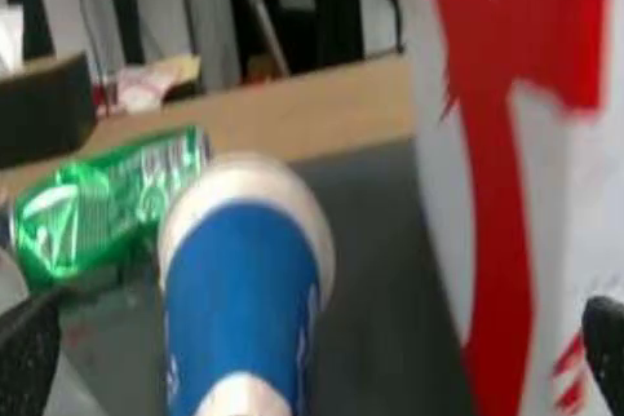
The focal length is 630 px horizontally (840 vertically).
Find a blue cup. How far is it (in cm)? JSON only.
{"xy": [238, 321], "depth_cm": 25.8}
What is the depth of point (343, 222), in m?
0.463
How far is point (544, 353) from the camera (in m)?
0.173
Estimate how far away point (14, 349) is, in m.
0.103
